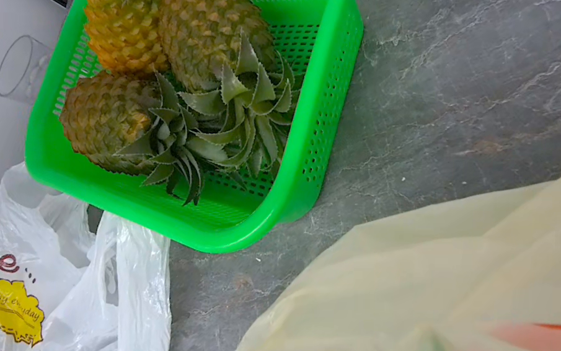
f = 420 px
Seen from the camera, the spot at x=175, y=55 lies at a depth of 0.384 metres.
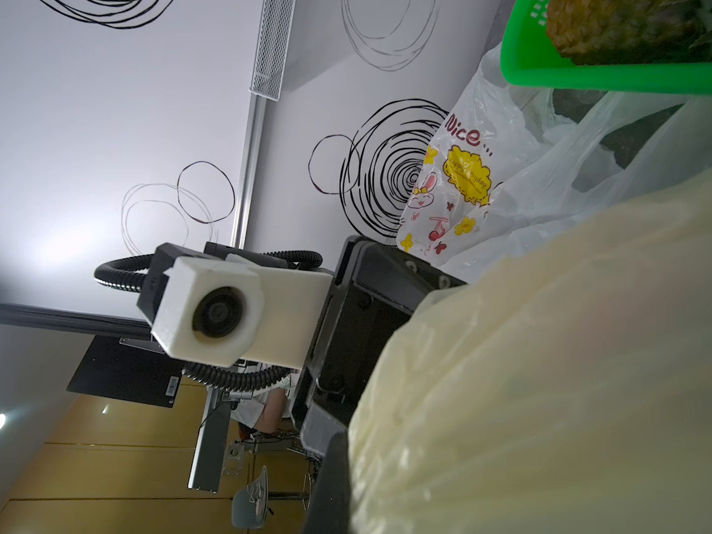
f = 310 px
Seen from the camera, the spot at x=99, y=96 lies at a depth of 0.559 metres.
